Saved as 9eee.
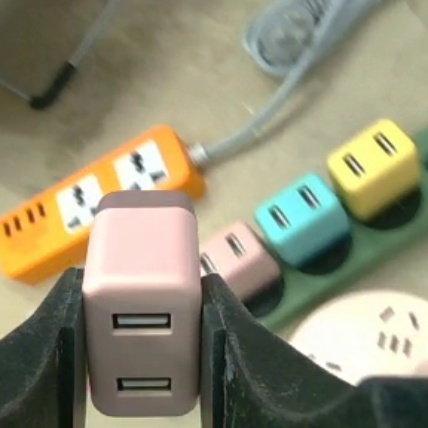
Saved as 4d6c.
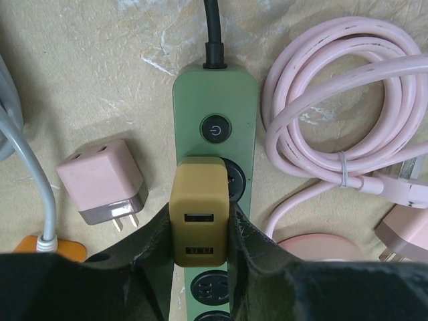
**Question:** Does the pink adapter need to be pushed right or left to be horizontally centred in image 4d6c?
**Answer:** right

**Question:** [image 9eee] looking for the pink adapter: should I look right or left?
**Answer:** left

